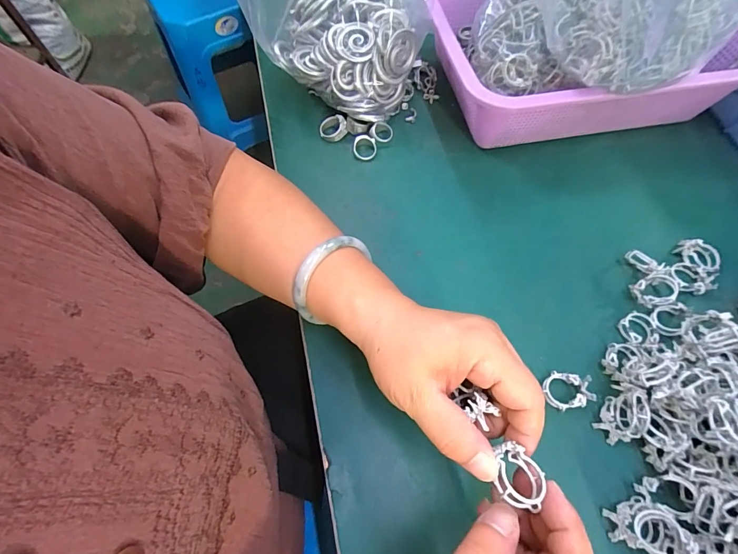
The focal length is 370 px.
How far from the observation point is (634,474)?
0.25m

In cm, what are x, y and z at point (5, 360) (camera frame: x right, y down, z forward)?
(-13.6, 3.1, 14.1)

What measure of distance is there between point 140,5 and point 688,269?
2153 mm

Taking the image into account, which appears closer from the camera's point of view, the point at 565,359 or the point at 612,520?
the point at 612,520

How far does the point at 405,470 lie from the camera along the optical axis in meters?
0.26

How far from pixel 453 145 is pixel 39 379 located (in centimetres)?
36.4

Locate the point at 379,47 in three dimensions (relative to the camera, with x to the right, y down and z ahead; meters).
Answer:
(0.010, -0.207, 0.339)

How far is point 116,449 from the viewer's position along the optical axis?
0.16 m

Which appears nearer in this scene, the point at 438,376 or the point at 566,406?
the point at 438,376

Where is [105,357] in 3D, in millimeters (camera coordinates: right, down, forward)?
(-117, 36, 166)

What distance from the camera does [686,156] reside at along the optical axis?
15.13 inches

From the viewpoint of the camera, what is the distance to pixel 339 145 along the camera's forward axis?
380 mm

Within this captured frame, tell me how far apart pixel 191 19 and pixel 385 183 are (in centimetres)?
84.9

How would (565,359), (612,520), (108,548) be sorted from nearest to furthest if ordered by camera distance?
(108,548) → (612,520) → (565,359)

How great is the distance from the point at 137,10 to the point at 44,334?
6.707 feet

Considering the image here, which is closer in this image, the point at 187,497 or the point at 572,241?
the point at 187,497

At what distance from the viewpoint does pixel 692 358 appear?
0.26 metres

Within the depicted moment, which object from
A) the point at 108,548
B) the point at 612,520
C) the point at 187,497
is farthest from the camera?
the point at 612,520

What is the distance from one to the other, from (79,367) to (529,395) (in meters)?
0.21

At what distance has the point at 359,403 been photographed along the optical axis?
276 mm

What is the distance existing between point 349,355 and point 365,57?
0.27m

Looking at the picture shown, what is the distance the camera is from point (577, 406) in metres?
0.27

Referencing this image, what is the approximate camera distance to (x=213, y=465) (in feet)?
0.65
